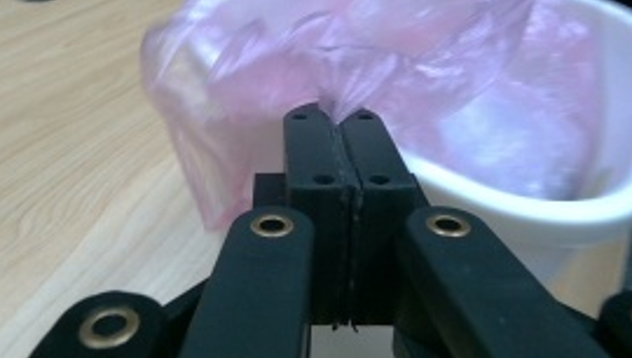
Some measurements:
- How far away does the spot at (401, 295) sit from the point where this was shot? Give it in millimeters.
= 85
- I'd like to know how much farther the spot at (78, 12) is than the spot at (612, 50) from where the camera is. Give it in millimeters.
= 265
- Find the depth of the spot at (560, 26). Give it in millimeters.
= 175
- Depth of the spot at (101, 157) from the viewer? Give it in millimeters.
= 312
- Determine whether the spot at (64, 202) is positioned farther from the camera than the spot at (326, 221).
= Yes.
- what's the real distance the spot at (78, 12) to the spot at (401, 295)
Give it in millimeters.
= 450
